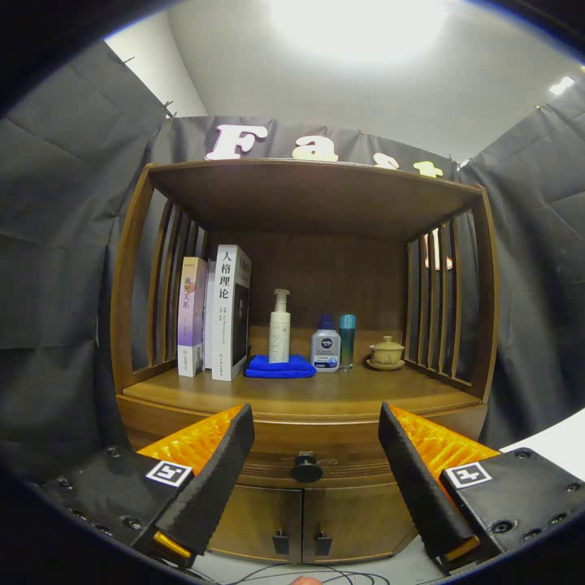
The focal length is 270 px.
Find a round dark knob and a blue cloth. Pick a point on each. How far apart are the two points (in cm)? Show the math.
Round dark knob: pixel (305, 472), depth ≈ 24.8 cm
Blue cloth: pixel (295, 368), depth ≈ 48.9 cm
Difference in the image plane ≈ 8.9 cm
Depth difference = 48.9 − 24.8 = 24.1 cm
Straight-line distance = √(difference in the image plane² + depth difference²) = √(8.9² + 24.1²) = 25.7 cm
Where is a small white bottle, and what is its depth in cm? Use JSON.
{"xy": [280, 318], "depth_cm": 55.4}
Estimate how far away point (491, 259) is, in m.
0.333
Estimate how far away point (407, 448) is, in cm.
9.6
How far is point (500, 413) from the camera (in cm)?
84.6
